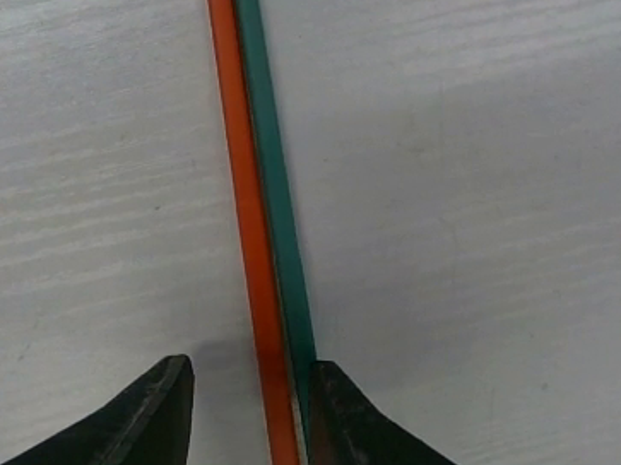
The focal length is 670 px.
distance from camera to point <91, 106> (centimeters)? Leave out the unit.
13.8

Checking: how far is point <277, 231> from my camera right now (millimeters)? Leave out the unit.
146

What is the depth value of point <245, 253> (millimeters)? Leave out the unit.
146

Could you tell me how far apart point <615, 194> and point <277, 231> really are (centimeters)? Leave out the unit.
7.5

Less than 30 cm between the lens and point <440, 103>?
Yes

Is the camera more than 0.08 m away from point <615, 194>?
Yes

